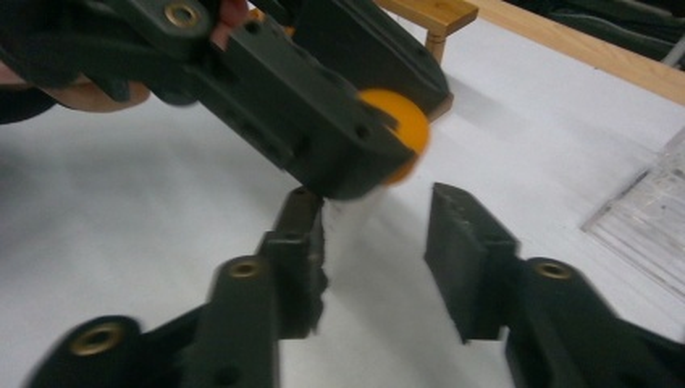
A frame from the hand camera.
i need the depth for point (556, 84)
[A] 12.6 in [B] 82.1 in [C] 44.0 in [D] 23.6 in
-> A
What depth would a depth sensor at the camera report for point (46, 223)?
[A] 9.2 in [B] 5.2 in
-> A
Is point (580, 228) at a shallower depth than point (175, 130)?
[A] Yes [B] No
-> A
